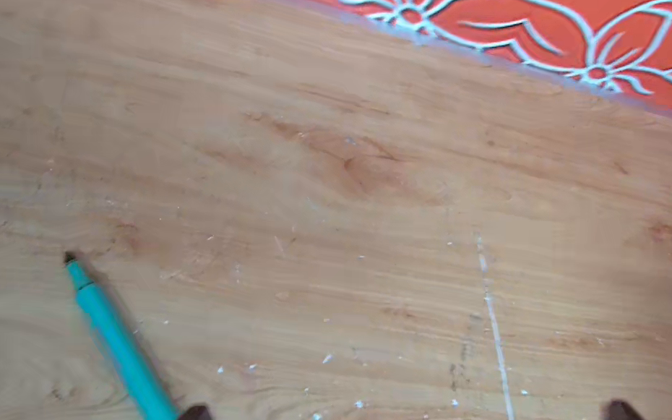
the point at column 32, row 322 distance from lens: 0.31 meters
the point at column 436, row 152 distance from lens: 0.42 meters
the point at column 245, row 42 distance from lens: 0.43 meters
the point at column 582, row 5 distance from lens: 0.45 meters
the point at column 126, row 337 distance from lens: 0.30 meters
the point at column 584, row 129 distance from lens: 0.48 meters
